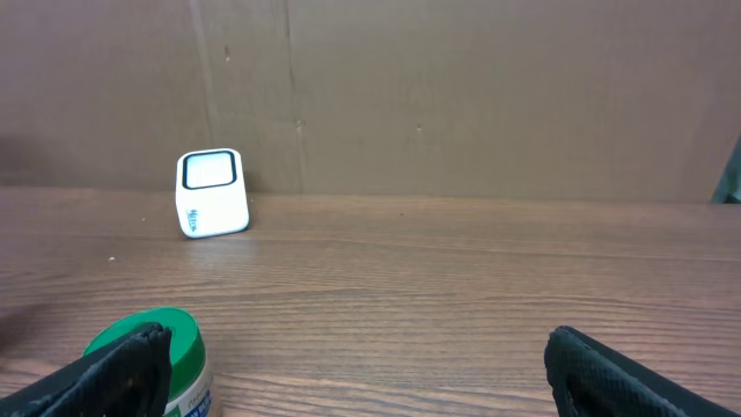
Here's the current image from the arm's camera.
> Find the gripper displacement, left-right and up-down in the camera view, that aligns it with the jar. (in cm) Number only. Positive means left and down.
(+10.9, +13.0)
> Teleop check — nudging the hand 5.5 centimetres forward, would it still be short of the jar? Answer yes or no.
Yes
